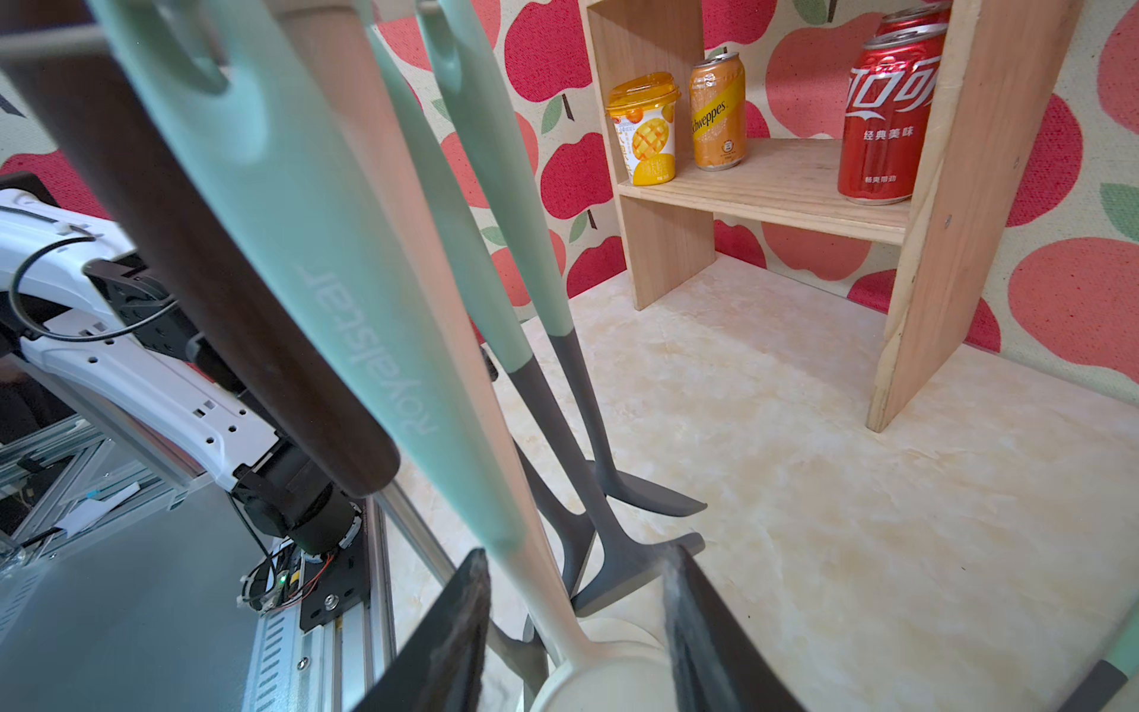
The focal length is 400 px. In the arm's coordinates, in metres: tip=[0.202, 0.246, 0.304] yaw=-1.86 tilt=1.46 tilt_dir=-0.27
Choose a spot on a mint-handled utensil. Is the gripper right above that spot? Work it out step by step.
Mint-handled utensil: at (460, 53)
Where the gripper would land: below the image
Gap right in the image ≈ -0.004 m
Gap up in the image ≈ 0.060 m
Image right, in the arm's axes = (cos(yaw), sin(yaw)) = (cos(-1.86), sin(-1.86)) = (-0.285, -0.958)
Image up, in the arm's axes = (-sin(yaw), cos(yaw)) = (0.958, -0.285)
Move = gap right * image right + gap up * image up = -0.004 * (-0.285, -0.958) + 0.060 * (0.958, -0.285) = (0.059, -0.013) m
Goal = tip + move = (0.202, 0.246) + (0.059, -0.013) = (0.261, 0.233) m
Length of the move = sqrt(0.059^2 + (-0.013)^2) = 0.060 m
Lined up (within 0.02 m)? 0.060 >= 0.02, so no
